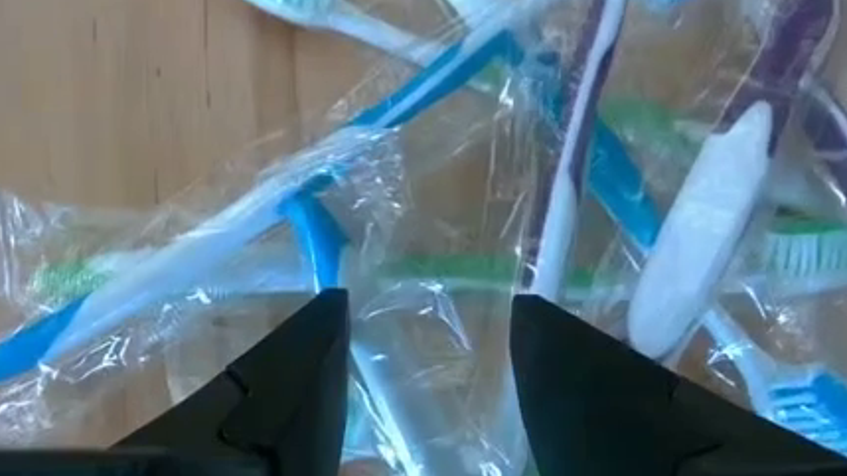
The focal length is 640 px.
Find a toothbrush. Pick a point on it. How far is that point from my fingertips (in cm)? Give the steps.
Where the fingertips would meet: at (432, 332), depth: about 11.0 cm
Toothbrush: at (713, 206), depth: about 13.0 cm
Ahead = object depth - fingertip depth = 13.0 - 11.0 = 2.0 cm
Right of the fingertips: about 6.0 cm
Down from the fingertips: about -2.2 cm
Total distance = sqrt(ahead^2 + right^2 + down^2) = sqrt(2.0^2 + 6.0^2 + (-2.2)^2) = 6.7 cm
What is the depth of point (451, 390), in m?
0.132
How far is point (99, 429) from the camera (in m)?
0.126
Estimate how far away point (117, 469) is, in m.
0.035
